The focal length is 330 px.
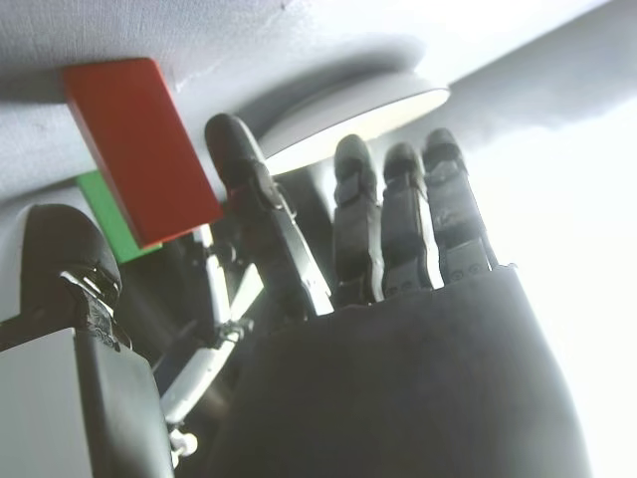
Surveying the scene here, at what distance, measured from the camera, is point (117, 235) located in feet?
0.706

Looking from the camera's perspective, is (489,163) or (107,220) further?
(489,163)

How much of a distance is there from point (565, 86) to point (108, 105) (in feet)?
1.576

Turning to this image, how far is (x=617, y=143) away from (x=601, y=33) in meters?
0.132

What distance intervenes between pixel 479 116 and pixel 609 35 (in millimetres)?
164

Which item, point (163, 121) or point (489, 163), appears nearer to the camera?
point (163, 121)

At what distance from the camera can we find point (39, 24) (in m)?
0.077

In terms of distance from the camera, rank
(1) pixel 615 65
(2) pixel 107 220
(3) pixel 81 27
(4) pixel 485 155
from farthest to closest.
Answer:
(4) pixel 485 155
(1) pixel 615 65
(2) pixel 107 220
(3) pixel 81 27

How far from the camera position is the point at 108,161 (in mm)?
105

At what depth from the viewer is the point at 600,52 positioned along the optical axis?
0.356 m

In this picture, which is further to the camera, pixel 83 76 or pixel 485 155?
pixel 485 155

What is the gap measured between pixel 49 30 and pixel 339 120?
146 mm

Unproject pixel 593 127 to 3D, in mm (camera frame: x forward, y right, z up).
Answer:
(405, 317, 158)

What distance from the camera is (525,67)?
1.329ft

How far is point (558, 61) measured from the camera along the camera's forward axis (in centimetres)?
38.2

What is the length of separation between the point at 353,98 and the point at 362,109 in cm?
1.2

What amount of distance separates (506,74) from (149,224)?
474 mm

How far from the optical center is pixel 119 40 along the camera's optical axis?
9.5cm

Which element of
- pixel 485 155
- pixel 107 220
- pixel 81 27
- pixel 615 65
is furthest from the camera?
pixel 485 155

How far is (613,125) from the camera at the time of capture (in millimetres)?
392

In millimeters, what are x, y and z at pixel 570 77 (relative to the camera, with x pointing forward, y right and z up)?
(387, 276, 212)

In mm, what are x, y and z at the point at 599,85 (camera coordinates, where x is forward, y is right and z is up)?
(376, 302, 198)

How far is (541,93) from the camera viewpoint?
16.27 inches
